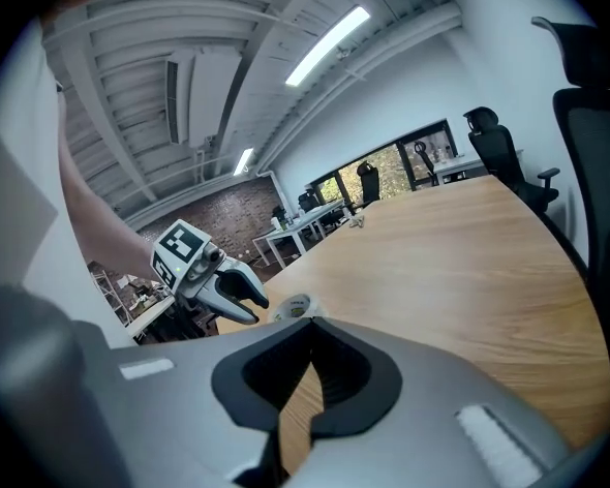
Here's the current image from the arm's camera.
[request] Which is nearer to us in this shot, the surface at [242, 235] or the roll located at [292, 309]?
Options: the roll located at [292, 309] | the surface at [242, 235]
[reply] the roll located at [292, 309]
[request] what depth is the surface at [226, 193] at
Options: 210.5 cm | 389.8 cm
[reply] 389.8 cm
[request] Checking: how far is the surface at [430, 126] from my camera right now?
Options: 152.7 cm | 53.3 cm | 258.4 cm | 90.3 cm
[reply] 152.7 cm
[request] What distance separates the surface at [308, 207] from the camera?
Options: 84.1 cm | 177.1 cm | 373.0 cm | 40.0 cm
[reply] 373.0 cm
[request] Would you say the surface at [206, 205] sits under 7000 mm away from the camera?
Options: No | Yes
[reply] Yes
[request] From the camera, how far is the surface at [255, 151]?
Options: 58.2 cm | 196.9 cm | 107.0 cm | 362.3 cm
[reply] 362.3 cm
